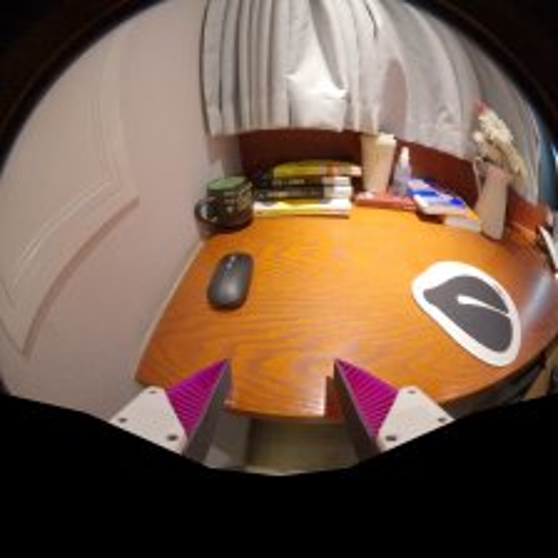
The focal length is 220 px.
Input: Estimate depth: point column 200, row 145. [m]
Output: 0.36
Input: Pick the nearer of point column 193, row 412 and point column 113, row 175.
Output: point column 193, row 412
Input: How far back from the lens is point column 372, row 362? [m]
Output: 0.21
Input: I'd like the distance from the camera to point column 357, row 352. [m]
Output: 0.22
Input: Determine whether point column 140, row 175 is positioned at a distance of less than 0.1 metres from the camera.
Output: no
Input: Work out how far point column 193, row 412 is from point column 140, row 175. [m]
Output: 0.28
